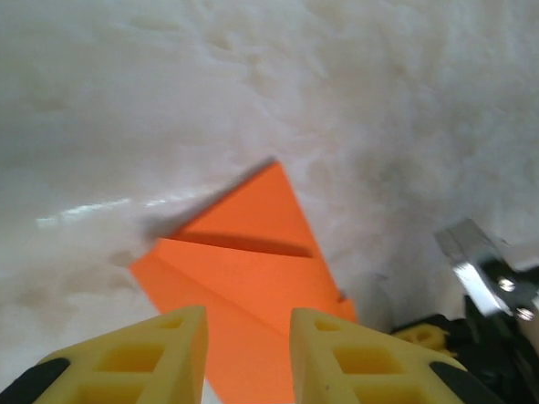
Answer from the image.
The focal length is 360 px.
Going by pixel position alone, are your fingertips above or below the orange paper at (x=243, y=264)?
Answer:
Below.
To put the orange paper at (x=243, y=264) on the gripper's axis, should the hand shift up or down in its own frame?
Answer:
Down.
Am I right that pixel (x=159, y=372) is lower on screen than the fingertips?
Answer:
Yes.
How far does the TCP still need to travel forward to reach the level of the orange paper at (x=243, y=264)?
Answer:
8 centimeters.
